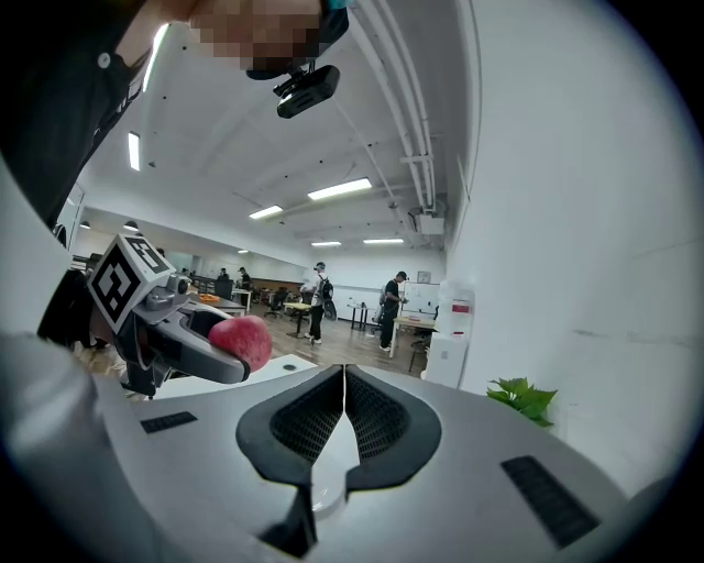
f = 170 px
**camera distance: the point at (308, 239) less than the point at (460, 267)? Yes or no?**
no

**In this picture, how far from the camera is the point at (332, 216), in feet? Just the number.**
15

**Tell me how far into the scene the point at (388, 356) sits, measured from the camera. Give it in feet. Just the number.**
10

**Estimate the distance from the camera to the point at (239, 224). Give it in feet. Just the number.**
15

**what depth is the point at (396, 257) at
Give it in feet. Just the number.**
18

**Could you tell me how far apart the point at (396, 257) and the point at (383, 147) really are, in feet? Just the number.**
12

**is the point at (383, 147) closer than 6 feet to the camera
Yes or no?**
no

**The point at (239, 224) to the point at (332, 216), how far, in feet? Just the number.**
10

